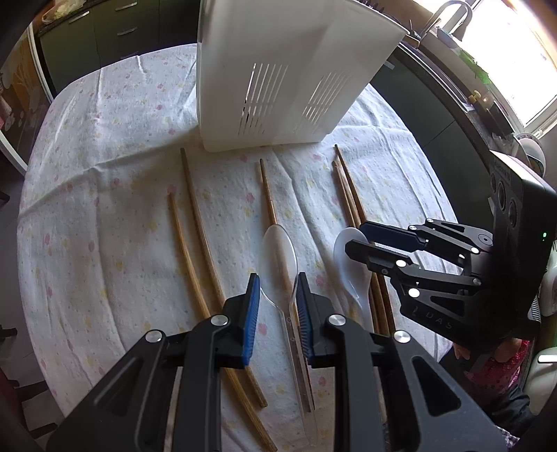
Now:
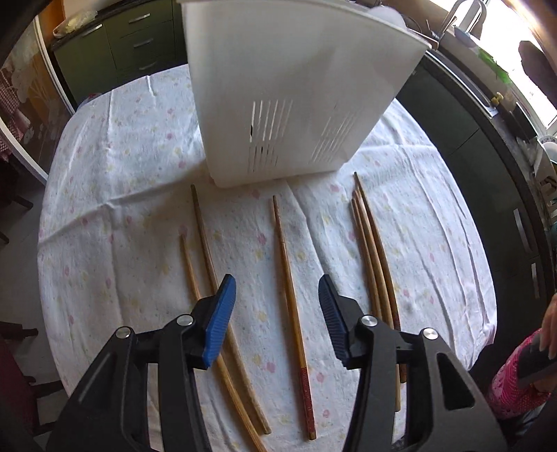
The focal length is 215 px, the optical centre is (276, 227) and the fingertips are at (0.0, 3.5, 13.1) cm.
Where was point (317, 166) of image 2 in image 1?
[301, 136]
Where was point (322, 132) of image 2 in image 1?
[309, 100]
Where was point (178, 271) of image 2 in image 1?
[166, 228]
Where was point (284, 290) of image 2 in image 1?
[272, 246]
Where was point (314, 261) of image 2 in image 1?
[300, 221]
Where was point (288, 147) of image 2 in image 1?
[277, 113]
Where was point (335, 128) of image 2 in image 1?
[321, 96]
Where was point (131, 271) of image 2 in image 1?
[116, 232]
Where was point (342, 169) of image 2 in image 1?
[323, 142]
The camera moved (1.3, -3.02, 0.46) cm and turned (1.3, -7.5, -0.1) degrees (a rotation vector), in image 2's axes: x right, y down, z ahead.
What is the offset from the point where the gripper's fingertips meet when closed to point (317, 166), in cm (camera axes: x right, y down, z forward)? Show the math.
Same point in image 1: (301, 136)
Lens distortion: too large to triangulate
Depth ≈ 19.4 cm
Right of the camera ≈ 3.8 cm
Down from the camera ≈ -5.8 cm
Offset = (right, down, depth) − fingertips = (3.8, -5.8, 19.4) − (0.0, 3.5, 13.1) = (3.8, -9.3, 6.3) cm
Is that point where the fingertips would close? no
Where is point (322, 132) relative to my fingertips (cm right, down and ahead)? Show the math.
Same point in image 1: (309, 100)
Lens distortion: too large to triangulate
Depth ≈ 14.4 cm
Right of the camera ≈ 3.4 cm
Down from the camera ≈ -7.0 cm
Offset = (right, down, depth) − fingertips = (3.4, -7.0, 14.4) − (0.0, 3.5, 13.1) = (3.4, -10.5, 1.3) cm
Is that point where the fingertips would close? no
